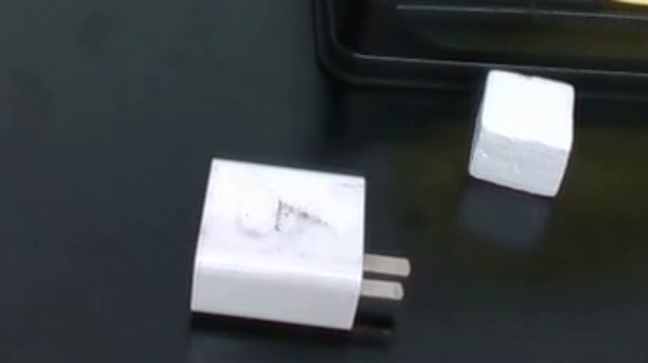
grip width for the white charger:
0.07 m
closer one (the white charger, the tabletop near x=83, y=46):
the white charger
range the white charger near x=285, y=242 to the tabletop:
0.15 m
